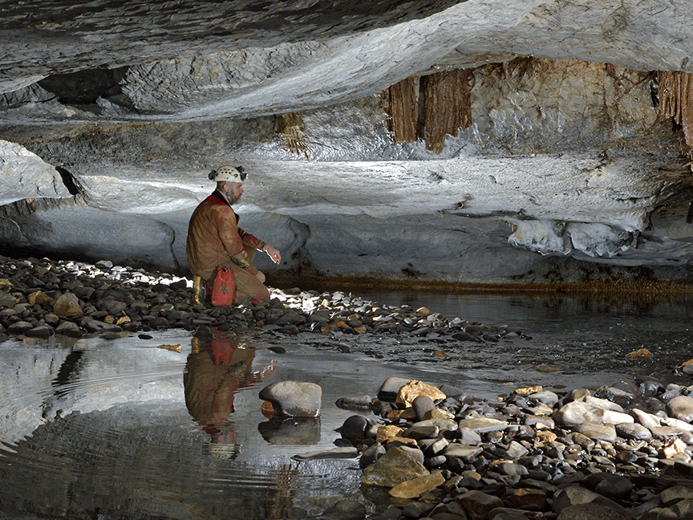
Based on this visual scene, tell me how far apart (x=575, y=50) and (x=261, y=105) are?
2605mm

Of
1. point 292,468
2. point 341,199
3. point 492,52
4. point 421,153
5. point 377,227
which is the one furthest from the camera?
point 377,227

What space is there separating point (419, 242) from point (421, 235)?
28 centimetres

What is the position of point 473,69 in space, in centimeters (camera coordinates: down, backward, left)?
(-184, -595, -123)

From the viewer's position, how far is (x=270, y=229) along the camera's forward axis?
12.9m

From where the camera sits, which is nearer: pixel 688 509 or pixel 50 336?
pixel 688 509

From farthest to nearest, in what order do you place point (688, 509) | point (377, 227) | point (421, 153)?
point (377, 227), point (421, 153), point (688, 509)

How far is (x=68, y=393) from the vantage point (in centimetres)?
302

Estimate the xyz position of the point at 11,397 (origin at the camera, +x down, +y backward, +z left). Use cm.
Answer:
(65, -287, 157)

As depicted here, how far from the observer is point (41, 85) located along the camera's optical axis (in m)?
4.30

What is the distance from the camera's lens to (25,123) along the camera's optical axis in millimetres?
5512

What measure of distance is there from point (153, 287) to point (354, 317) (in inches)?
112

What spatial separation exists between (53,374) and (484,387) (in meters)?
2.42

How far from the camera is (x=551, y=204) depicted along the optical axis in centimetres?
953

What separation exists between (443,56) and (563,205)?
5135 mm

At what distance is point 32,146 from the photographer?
7.75m

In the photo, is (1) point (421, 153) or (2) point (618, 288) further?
(2) point (618, 288)

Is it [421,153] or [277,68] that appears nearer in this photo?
[277,68]

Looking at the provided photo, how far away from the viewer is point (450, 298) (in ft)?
37.5

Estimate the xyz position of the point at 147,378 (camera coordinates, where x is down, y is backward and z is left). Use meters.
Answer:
(0.66, -3.41, 1.11)

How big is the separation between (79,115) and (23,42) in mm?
2596

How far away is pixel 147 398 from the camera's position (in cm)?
299

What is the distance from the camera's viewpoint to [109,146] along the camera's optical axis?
7.64 metres
